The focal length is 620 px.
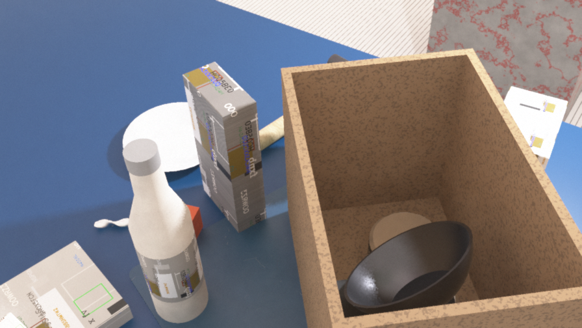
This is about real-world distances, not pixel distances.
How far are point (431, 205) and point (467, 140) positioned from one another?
0.141 metres

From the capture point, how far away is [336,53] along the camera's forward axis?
1028 mm

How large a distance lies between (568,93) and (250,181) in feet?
4.907

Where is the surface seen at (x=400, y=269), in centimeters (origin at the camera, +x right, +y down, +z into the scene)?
(11.0, 10.6, 63.0)

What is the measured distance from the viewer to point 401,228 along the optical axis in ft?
2.339

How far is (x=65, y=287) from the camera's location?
2.265 feet

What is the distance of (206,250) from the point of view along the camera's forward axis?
74.7 centimetres

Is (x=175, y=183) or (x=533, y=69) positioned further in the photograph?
(x=533, y=69)

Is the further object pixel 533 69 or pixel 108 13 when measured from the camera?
pixel 533 69

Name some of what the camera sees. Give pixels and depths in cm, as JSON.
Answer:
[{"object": "box", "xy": [227, 144], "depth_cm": 66.0}, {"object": "bowl", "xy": [413, 269], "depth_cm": 62.5}, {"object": "bottle", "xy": [164, 237], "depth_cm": 57.9}]

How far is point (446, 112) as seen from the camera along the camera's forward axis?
69.2 centimetres

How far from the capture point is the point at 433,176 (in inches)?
30.07

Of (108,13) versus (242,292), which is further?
(108,13)

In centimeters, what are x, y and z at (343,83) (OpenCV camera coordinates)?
(5.5, -8.3, 64.4)

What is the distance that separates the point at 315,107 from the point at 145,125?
1.087 feet

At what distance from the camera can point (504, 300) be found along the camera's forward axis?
0.434m

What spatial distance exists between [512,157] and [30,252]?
0.562 meters

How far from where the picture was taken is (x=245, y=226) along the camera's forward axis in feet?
2.506
